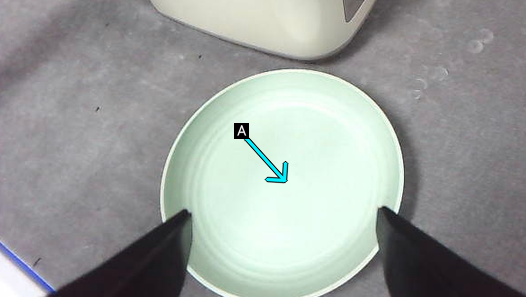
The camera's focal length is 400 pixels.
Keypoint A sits twenty-three centimetres from the gripper's fingertips.
